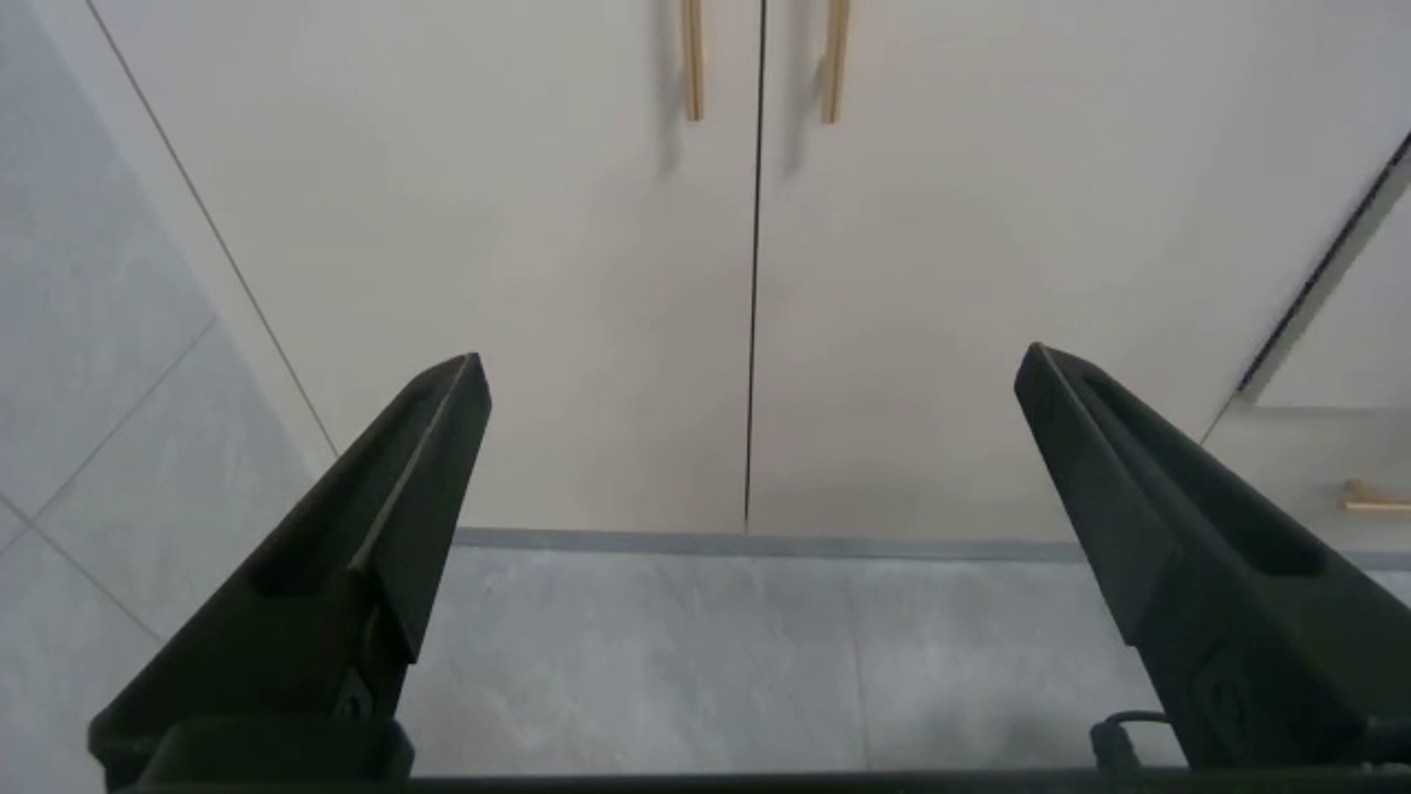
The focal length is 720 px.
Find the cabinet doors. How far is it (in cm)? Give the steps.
Position in the image: (927, 263)
Endpoints: (759, 270), (1310, 270)
Span in the image = 1310 - 759 = 551 px
True span ~ 37.9 cm
Depth = focal length * true span / span in the image = 720 * 37.9 / 551 = 49.5 cm
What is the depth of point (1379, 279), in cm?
48.8
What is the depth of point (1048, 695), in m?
0.718
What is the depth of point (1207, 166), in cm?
43.9
